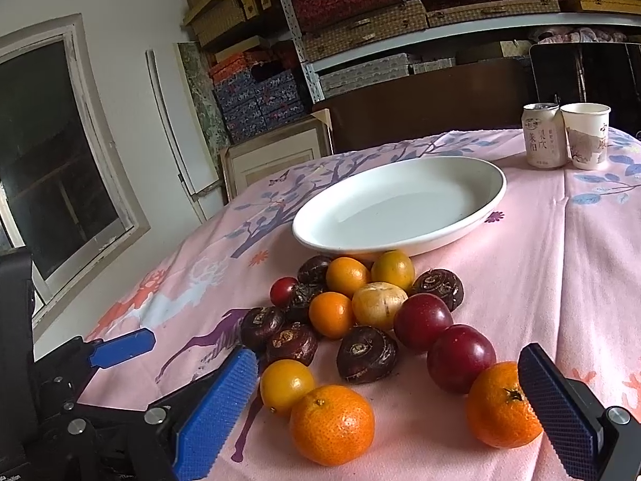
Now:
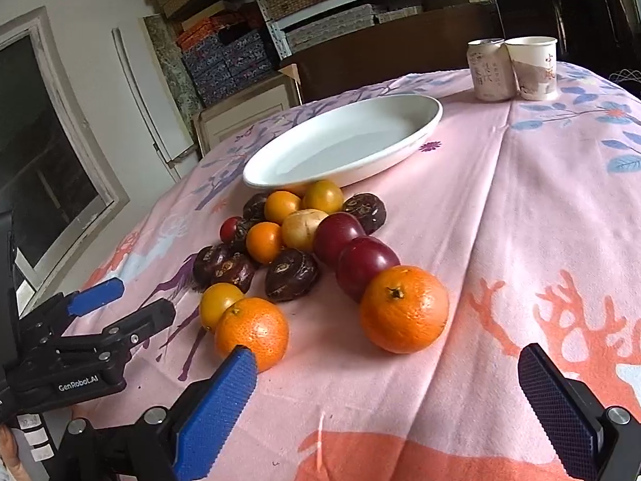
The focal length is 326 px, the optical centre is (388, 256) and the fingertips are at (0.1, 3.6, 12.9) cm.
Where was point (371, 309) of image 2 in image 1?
[487, 409]
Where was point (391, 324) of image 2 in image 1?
[509, 425]
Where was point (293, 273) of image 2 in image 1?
[374, 357]
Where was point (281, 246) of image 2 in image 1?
[353, 323]
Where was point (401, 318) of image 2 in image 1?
[519, 419]
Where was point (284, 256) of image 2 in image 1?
[358, 335]
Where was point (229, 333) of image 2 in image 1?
[315, 429]
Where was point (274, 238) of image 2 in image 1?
[343, 312]
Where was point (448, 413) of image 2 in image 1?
out of view
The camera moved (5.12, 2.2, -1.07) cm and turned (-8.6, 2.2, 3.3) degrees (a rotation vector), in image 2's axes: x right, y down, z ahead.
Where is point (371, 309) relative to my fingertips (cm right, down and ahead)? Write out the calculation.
In image 1: (487, 409)
Lens distortion: too large to triangulate
Depth by eye: about 15.3 cm
Right of the camera = (x - centre x) * depth / focal length = (371 - 388) * 15.3 / 326 = -0.8 cm
Down from the camera = (y - centre y) * depth / focal length = (309 - 256) * 15.3 / 326 = 2.5 cm
From the fingertips = (right, down, depth) - fingertips = (-0.8, 2.5, 15.3) - (0.1, 3.6, 12.9) = (-0.9, -1.1, 2.4) cm
Between the fingers? no
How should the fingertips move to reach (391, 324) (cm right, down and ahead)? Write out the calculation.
In image 1: (509, 425)
Lens distortion: too large to triangulate
Depth by eye: about 14.7 cm
Right of the camera = (x - centre x) * depth / focal length = (391 - 388) * 14.7 / 326 = 0.1 cm
Down from the camera = (y - centre y) * depth / focal length = (324 - 256) * 14.7 / 326 = 3.1 cm
From the fingertips = (right, down, depth) - fingertips = (0.1, 3.1, 14.7) - (0.1, 3.6, 12.9) = (0.0, -0.5, 1.8) cm
Between the fingers? no
